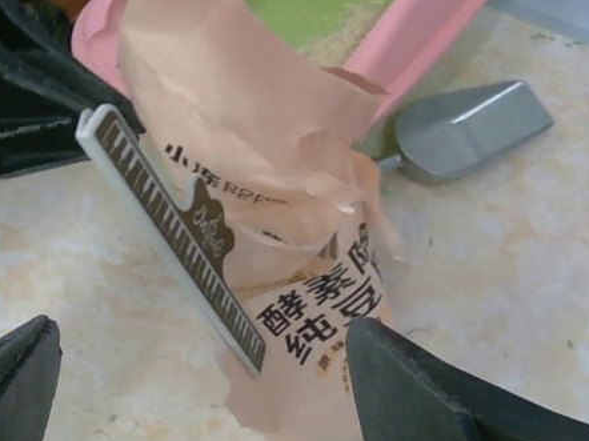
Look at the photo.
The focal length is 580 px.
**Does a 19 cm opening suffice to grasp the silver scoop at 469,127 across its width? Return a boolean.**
True

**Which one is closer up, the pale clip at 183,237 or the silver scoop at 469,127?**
The pale clip

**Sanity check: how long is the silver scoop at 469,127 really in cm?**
About 13.8 cm

